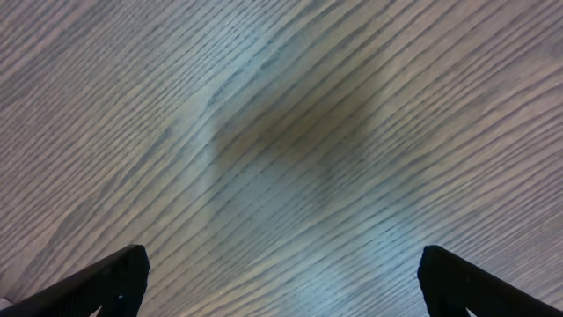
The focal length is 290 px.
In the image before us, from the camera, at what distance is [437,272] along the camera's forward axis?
84mm

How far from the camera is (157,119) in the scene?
0.654 feet

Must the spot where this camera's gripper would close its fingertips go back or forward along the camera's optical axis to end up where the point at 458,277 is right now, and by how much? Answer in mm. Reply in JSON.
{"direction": "back", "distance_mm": 21}

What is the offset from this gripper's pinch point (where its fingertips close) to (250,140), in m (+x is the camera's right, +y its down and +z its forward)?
(-0.020, -0.047, 0.108)

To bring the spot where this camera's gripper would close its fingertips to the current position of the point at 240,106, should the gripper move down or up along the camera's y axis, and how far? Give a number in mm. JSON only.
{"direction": "up", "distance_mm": 70}

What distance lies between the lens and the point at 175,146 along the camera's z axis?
0.204m

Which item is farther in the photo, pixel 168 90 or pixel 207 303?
pixel 207 303

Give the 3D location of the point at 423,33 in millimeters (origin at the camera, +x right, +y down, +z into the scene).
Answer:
(94, -81, 184)

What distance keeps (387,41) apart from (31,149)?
261 millimetres

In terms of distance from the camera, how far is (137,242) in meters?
0.223

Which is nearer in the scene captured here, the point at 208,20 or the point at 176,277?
the point at 208,20

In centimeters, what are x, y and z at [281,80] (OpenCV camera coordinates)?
(0.1, -5.2, 19.2)

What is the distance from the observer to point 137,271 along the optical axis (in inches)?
3.56

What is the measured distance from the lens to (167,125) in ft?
0.657

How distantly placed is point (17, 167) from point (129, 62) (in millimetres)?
119

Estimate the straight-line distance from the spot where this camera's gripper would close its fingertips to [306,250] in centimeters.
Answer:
13.5

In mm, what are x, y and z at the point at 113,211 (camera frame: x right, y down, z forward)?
(-126, 42, 217)

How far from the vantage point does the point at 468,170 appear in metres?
0.206

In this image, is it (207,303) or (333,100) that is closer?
(333,100)

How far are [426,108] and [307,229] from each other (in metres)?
0.121

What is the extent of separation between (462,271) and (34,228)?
0.281 meters

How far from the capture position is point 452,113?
0.644 ft

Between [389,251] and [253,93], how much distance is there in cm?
15.8

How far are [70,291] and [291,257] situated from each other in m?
0.178

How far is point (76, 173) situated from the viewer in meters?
0.210
